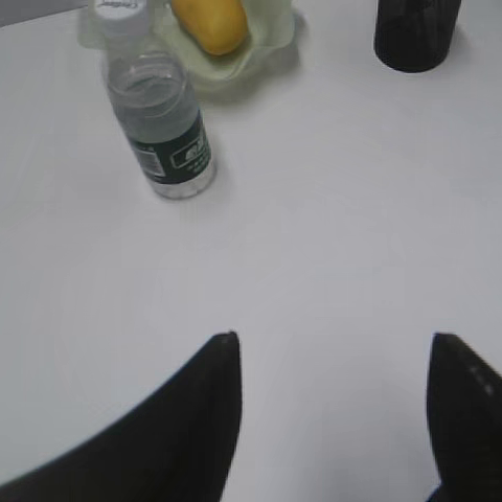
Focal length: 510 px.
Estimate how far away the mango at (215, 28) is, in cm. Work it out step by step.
Actual size ≈ 6.6 cm
Edges: (182, 28), (247, 28)
Size in the image = 247 − 182 = 65 px
Distance = focal length × actual size / size in the image = 510 × 6.6 / 65 = 51.8 cm
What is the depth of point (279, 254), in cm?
41.2
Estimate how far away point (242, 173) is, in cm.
45.2
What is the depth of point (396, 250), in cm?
41.5
